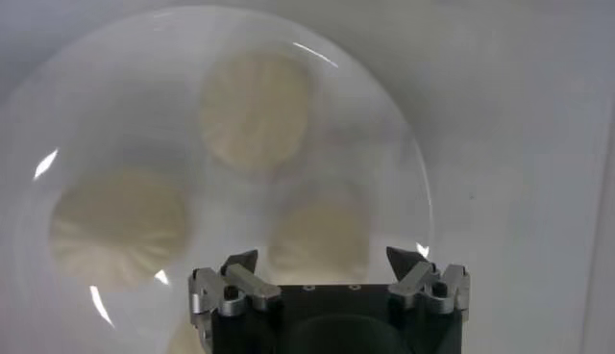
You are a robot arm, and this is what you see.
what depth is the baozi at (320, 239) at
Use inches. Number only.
9.8
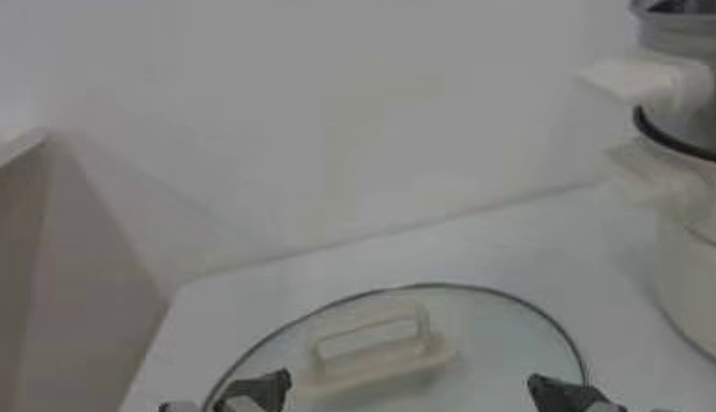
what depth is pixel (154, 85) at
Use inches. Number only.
24.5
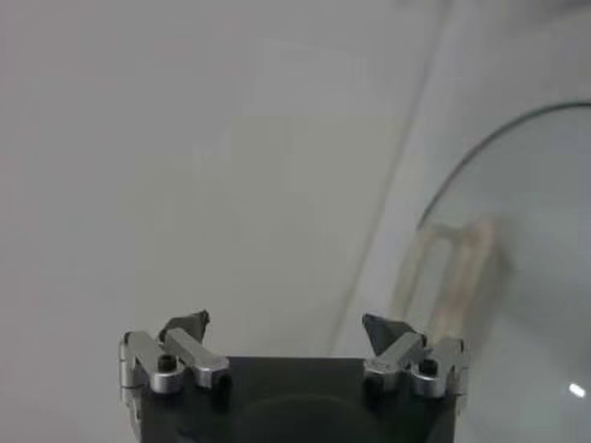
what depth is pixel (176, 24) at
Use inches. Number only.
18.7
